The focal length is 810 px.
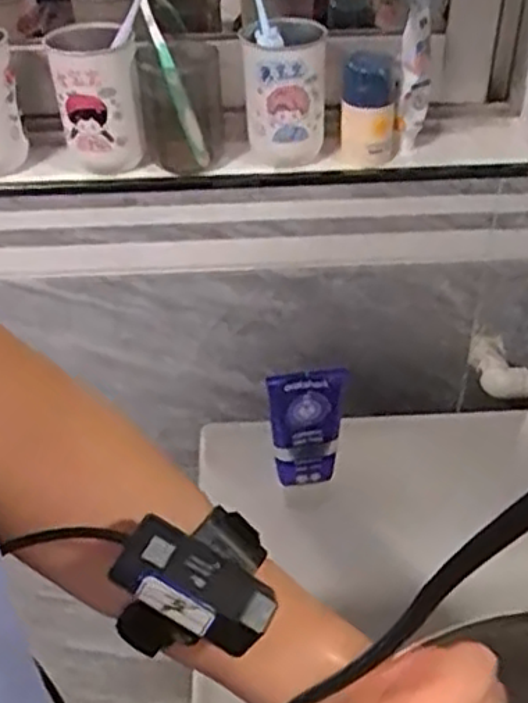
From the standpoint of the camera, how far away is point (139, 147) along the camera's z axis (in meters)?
0.754

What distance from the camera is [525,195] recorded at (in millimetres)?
799

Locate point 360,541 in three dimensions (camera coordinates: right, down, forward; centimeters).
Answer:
(7.8, 15.2, 64.7)

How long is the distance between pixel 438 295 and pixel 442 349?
0.078m

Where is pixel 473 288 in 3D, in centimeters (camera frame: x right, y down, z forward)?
(22.5, -6.8, 86.2)

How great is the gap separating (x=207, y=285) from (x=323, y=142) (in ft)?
0.619

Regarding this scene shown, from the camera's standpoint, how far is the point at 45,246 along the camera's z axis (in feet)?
2.594

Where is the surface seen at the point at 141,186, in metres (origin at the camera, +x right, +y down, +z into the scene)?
(-0.116, -0.156, 0.775)

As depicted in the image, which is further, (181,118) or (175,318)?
(175,318)

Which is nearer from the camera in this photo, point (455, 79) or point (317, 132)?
point (317, 132)

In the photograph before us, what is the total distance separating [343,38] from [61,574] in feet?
1.972

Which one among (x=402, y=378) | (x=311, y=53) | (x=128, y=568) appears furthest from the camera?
(x=402, y=378)

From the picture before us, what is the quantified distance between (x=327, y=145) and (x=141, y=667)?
99.6 centimetres

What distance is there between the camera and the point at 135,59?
0.723 m

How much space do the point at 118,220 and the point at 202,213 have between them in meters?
0.079

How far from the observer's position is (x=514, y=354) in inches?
37.65

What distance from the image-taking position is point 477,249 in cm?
83.4

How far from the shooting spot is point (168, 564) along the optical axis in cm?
35.0

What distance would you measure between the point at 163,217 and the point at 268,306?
154 millimetres

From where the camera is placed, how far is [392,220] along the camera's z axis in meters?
0.816

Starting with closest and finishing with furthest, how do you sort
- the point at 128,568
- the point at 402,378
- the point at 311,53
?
1. the point at 128,568
2. the point at 311,53
3. the point at 402,378

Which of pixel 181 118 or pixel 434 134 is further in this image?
pixel 434 134

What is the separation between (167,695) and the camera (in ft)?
4.584
